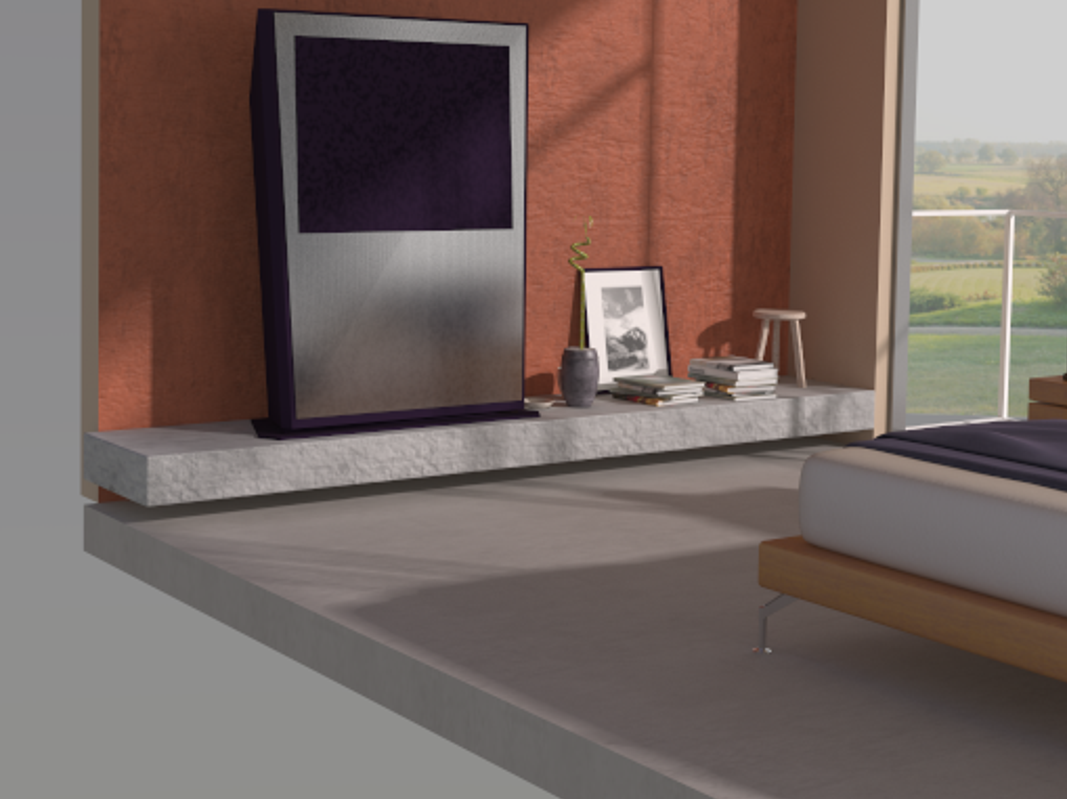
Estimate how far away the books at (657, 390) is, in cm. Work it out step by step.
Opposite edges: (612, 388), (704, 392)
Real span: about 39.5 cm
Span in the image = sqrt((704 - 612)^2 + (392 - 388)^2) = 92 px
Focal length: about 1860 px
Distance = focal length * real span / span in the image = 1860 * 39.5 / 92 = 798.6 cm
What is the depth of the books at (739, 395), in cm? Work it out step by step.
Opposite edges: (703, 395), (775, 394)
Real span: about 31.9 cm
Span in the image = sqrt((775 - 703)^2 + (395 - 394)^2) = 72 px
Distance = focal length * real span / span in the image = 1860 * 31.9 / 72 = 824.1 cm
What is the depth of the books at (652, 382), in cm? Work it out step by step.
Opposite edges: (611, 381), (703, 385)
Real span: about 39.7 cm
Span in the image = sqrt((703 - 611)^2 + (385 - 381)^2) = 92 px
Distance = focal length * real span / span in the image = 1860 * 39.7 / 92 = 802.6 cm
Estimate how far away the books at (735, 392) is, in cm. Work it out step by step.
Opposite edges: (703, 392), (775, 392)
Real span: about 32.0 cm
Span in the image = 775 - 703 = 72 px
Distance = focal length * real span / span in the image = 1860 * 32.0 / 72 = 826.7 cm
